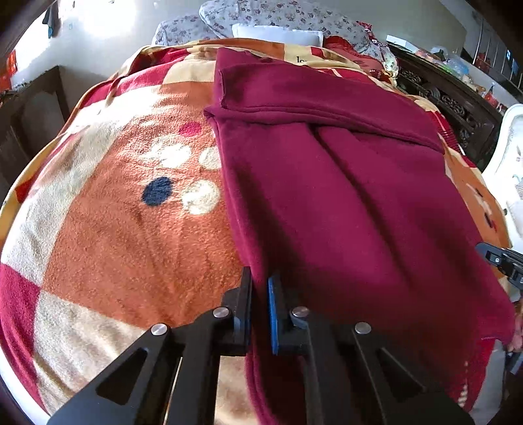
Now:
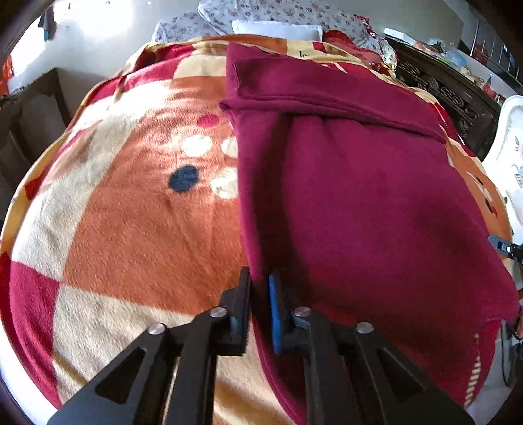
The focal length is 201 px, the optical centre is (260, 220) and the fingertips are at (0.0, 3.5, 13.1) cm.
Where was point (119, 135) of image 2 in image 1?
[103, 143]
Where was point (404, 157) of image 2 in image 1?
[399, 167]
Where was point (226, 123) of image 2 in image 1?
[208, 131]
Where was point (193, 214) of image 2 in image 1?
[161, 229]
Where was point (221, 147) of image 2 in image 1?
[199, 158]
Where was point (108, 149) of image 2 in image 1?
[91, 157]
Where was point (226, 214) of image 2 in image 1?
[194, 231]
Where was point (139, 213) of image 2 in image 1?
[112, 226]
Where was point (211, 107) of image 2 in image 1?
[196, 114]
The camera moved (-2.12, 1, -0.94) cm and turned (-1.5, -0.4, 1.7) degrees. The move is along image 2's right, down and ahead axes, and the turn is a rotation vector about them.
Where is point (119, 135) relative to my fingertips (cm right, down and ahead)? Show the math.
Match in image 1: (103, 143)
Lens distortion: too large to triangulate
Depth ≈ 18.1 cm
Right of the camera ≈ -16.7 cm
Down from the camera ≈ -10.1 cm
From the fingertips = (right, down, depth) − fingertips = (-16.7, -10.1, 18.1) − (0.0, 3.5, 13.1) = (-16.7, -13.6, 5.0) cm
Would the fingertips close on that exact spot? no
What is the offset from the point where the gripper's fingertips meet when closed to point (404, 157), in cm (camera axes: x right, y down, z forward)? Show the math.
Match in image 1: (399, 167)
Lens distortion: too large to triangulate
Depth ≈ 18.0 cm
Right of the camera ≈ 16.6 cm
Down from the camera ≈ -7.2 cm
From the fingertips = (right, down, depth) − fingertips = (16.6, -7.2, 18.0) − (0.0, 3.5, 13.1) = (16.6, -10.7, 4.9) cm
Would the fingertips close on that exact spot? no
